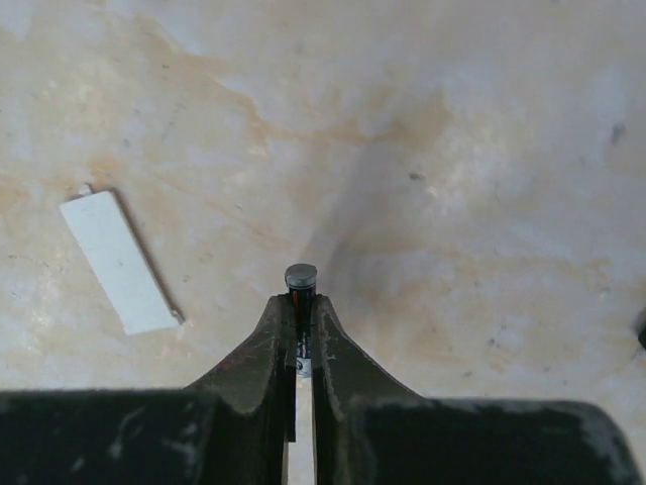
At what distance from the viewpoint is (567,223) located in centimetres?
14.4

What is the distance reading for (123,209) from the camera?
0.16m

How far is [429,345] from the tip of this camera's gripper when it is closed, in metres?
0.06

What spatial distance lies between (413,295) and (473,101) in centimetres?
7.0

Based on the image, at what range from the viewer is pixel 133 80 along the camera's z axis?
5.56 inches

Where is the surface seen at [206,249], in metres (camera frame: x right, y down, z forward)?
(-0.044, 0.003, 0.165)

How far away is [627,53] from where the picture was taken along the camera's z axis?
0.12 m

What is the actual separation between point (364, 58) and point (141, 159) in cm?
8.4

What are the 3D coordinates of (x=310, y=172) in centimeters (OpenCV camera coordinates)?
(-0.4, -2.4, 14.7)

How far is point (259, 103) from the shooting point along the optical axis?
0.14 m

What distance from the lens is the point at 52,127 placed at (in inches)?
5.97

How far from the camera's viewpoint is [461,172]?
14.1 centimetres

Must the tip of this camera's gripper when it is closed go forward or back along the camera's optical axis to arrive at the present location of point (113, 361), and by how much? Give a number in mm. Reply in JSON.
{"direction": "forward", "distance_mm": 48}

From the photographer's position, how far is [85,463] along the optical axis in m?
0.03

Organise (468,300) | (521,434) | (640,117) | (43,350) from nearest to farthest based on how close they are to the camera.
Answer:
(521,434) → (640,117) → (468,300) → (43,350)

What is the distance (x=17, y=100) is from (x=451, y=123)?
147 millimetres

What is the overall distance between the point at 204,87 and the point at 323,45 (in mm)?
40

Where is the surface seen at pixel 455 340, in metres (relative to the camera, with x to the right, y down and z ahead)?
(0.051, 0.038, 0.169)

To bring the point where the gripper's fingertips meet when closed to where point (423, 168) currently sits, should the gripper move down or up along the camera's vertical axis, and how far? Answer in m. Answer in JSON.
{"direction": "up", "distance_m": 0.045}

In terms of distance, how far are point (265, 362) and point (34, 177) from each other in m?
0.13

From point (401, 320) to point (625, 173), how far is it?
88 mm

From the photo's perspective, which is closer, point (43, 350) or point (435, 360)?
point (435, 360)

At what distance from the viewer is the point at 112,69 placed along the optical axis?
0.461 feet

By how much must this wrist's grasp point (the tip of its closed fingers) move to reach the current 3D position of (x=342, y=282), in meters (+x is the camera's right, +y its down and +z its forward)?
(0.014, -0.007, 0.015)

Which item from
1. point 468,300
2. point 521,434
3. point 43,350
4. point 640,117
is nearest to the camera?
point 521,434

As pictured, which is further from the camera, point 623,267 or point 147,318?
point 147,318
